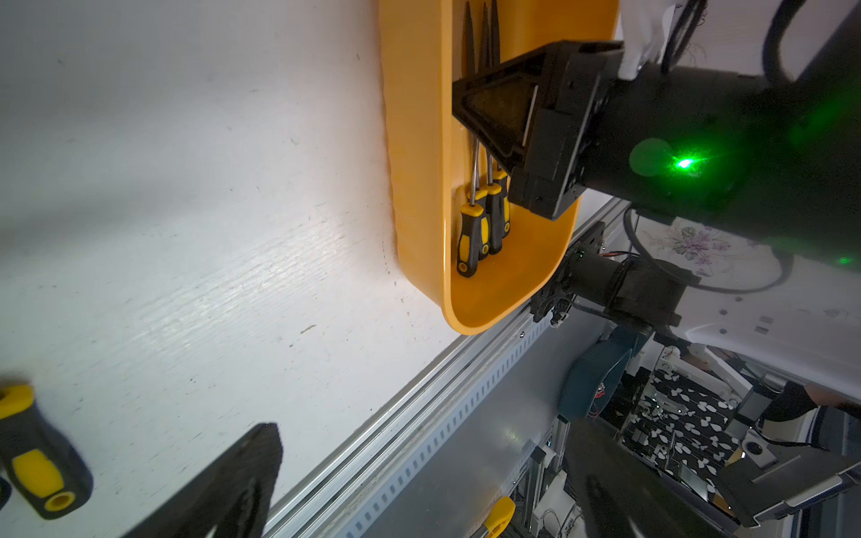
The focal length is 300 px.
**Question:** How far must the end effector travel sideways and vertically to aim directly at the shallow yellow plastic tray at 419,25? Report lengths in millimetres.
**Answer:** left 3 and up 116

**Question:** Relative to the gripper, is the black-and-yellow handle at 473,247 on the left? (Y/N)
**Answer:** N.

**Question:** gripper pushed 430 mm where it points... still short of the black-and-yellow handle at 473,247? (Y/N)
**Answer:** N.

